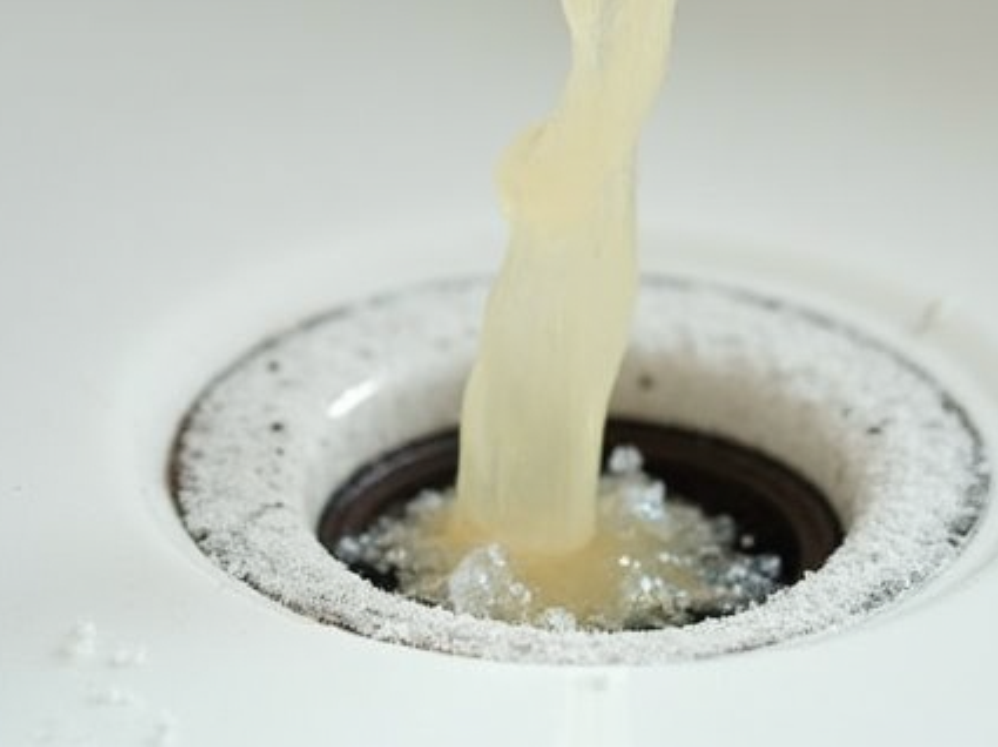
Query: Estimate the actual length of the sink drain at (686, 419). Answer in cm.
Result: 9.5 cm
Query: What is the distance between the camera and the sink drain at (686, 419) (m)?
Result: 0.628 m
